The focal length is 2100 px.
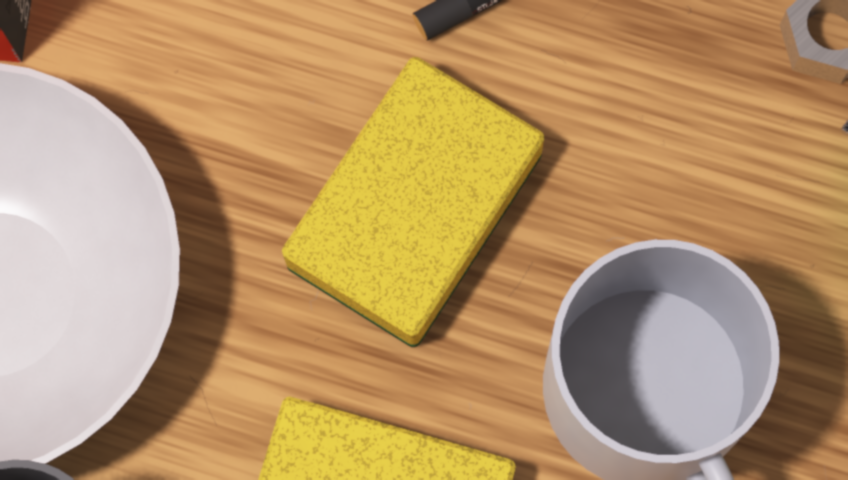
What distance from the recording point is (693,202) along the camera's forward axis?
0.93 meters

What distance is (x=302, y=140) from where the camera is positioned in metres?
0.94

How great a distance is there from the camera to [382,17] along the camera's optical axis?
3.133 feet

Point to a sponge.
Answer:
(413,201)

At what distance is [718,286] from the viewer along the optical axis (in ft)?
2.85

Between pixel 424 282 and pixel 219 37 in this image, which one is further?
pixel 219 37

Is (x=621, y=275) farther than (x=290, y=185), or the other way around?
(x=290, y=185)

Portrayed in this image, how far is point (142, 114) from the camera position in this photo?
0.95 metres

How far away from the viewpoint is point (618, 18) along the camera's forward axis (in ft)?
3.13

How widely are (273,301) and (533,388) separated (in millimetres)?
120

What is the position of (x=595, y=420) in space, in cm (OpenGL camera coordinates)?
(7.4, -7.8, -90.6)

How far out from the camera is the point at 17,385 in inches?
35.91

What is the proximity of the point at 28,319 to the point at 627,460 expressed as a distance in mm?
274

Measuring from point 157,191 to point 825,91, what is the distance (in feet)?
0.99

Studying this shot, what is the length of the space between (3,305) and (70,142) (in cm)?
7.8

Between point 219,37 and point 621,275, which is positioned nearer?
point 621,275

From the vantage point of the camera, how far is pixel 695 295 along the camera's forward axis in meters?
0.90

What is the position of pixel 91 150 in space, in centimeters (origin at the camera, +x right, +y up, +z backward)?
(-14.4, 3.9, -91.0)
